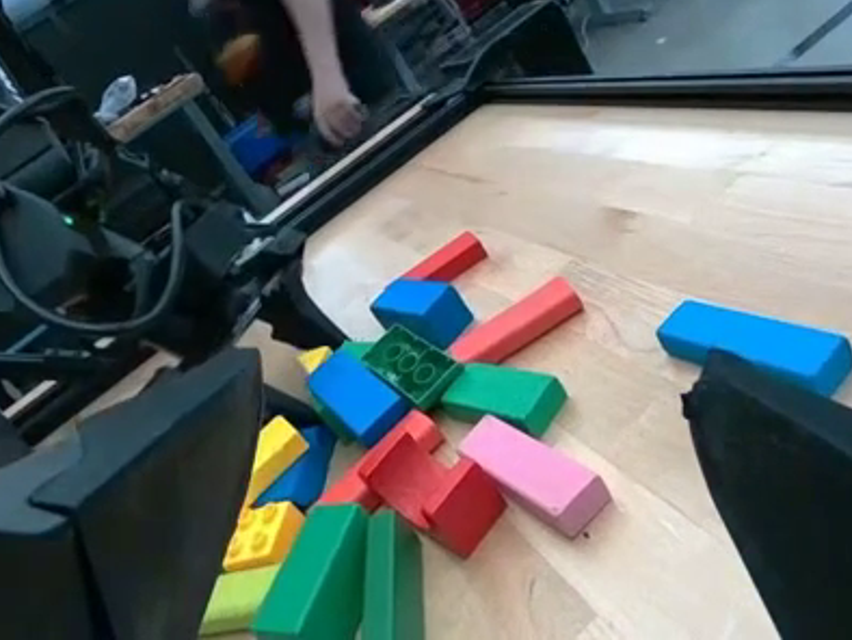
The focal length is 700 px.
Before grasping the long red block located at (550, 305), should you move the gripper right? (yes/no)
yes
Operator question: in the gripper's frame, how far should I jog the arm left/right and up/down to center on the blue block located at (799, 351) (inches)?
right by 5.3 inches, then down by 2.8 inches
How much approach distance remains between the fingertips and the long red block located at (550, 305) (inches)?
roughly 9.9 inches
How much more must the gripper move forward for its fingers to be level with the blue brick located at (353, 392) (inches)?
roughly 9.3 inches
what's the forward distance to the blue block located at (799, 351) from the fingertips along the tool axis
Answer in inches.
roughly 5.5 inches
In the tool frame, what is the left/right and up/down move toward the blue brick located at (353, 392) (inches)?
left by 1.8 inches, then down by 5.9 inches
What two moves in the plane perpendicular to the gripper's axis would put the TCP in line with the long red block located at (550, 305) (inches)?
right by 2.4 inches, then down by 4.1 inches
